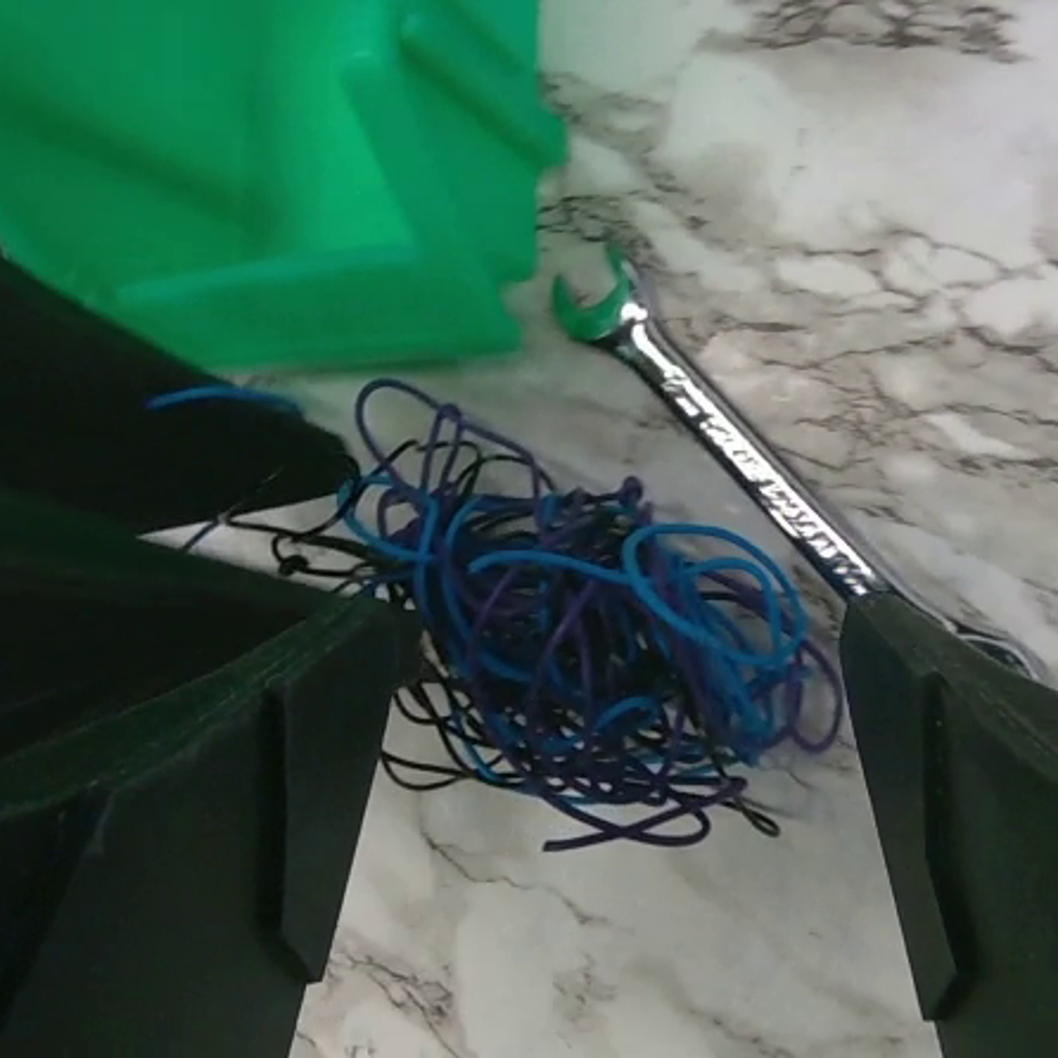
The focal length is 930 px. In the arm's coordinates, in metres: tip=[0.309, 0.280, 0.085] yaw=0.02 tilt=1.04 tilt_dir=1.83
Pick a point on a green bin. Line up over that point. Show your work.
Green bin: pixel (264, 138)
Where the gripper would land: (735, 613)
Gap right in the picture ≈ -0.139 m
Gap up in the picture ≈ 0.139 m
Picture right, in the arm's axes = (cos(yaw), sin(yaw)) = (cos(0.02), sin(0.02)) = (1.000, 0.020)
Picture up, in the arm's axes = (-sin(yaw), cos(yaw)) = (-0.020, 1.000)
Move = gap right · picture right + gap up · picture up = -0.139 · (1.000, 0.020) + 0.139 · (-0.020, 1.000) = (-0.142, 0.136) m
Target = tip + move = (0.309, 0.280) + (-0.142, 0.136) = (0.167, 0.416) m
Length of the move = √((-0.142)² + 0.136²) = 0.197 m
Lined up already (within 0.02 m)? 0.197 ≥ 0.02, so no
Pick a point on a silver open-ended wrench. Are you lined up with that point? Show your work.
Silver open-ended wrench: pixel (625, 323)
Where the gripper would land: (735, 613)
Gap right in the picture ≈ -0.025 m
Gap up in the picture ≈ 0.070 m
Picture right, in the arm's axes = (cos(yaw), sin(yaw)) = (cos(0.02), sin(0.02)) = (1.000, 0.020)
Picture up, in the arm's axes = (-sin(yaw), cos(yaw)) = (-0.020, 1.000)
Move = gap right · picture right + gap up · picture up = -0.025 · (1.000, 0.020) + 0.070 · (-0.020, 1.000) = (-0.026, 0.070) m
Target = tip + move = (0.309, 0.280) + (-0.026, 0.070) = (0.283, 0.350) m
Length of the move = √((-0.026)² + 0.070²) = 0.075 m
Lined up (within 0.02 m)? 0.075 ≥ 0.02, so no
